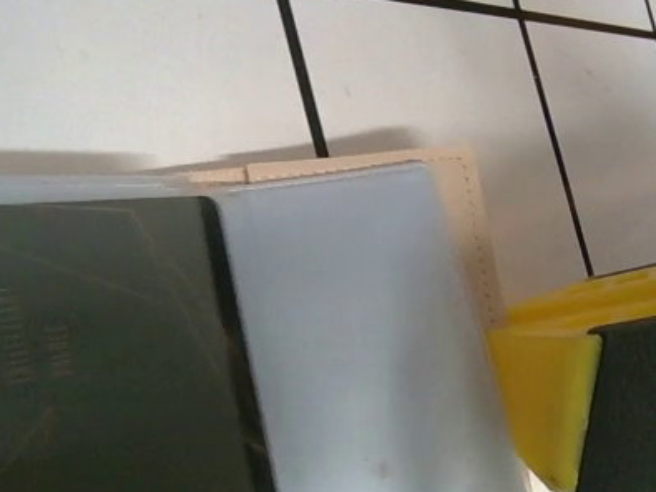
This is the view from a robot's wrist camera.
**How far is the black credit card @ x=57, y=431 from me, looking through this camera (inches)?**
3.9 in.

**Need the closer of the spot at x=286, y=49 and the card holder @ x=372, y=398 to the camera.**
The card holder @ x=372, y=398.

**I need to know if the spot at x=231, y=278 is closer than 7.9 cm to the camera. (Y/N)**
N.

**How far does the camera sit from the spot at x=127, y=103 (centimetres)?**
13.7 cm.

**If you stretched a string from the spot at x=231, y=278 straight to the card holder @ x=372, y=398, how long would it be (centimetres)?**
3.9 cm.

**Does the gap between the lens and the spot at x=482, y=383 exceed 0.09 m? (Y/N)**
Y.

